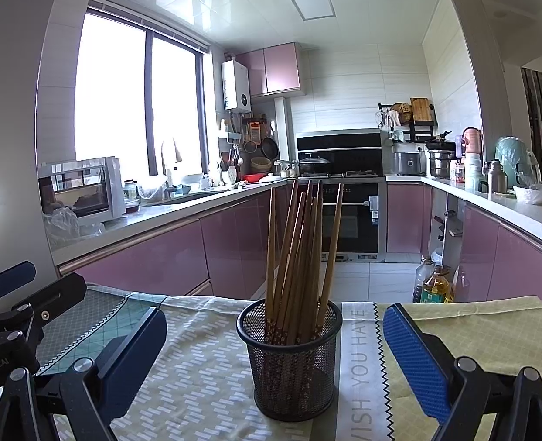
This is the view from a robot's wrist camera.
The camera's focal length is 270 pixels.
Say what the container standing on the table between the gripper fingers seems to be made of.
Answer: It seems to be made of black metal mesh.
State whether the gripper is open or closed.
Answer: It is open.
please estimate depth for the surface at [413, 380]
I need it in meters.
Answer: 0.07 m
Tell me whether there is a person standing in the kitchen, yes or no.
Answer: No, nobody is visible.
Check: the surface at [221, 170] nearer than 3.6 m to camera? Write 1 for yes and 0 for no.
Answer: 1
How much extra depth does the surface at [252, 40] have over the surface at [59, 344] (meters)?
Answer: 1.99 m
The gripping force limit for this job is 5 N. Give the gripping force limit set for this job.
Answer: 5 N
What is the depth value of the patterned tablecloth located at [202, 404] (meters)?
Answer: 0.22 m
